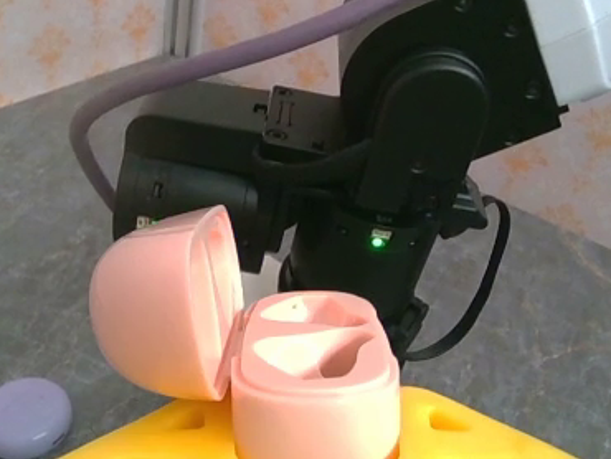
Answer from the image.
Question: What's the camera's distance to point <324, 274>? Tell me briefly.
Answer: It's about 26.0 cm away.

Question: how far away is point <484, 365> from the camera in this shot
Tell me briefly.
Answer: Roughly 49.3 cm from the viewpoint.

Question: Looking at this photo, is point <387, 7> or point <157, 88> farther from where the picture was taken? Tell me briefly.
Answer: Looks like point <157, 88>.

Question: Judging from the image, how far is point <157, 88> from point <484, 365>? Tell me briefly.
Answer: Roughly 36.4 cm.

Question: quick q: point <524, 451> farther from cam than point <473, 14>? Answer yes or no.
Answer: no

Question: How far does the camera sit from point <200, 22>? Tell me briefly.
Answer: 86.9 cm from the camera.

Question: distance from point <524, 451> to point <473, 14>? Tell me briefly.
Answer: Close to 14.6 cm.

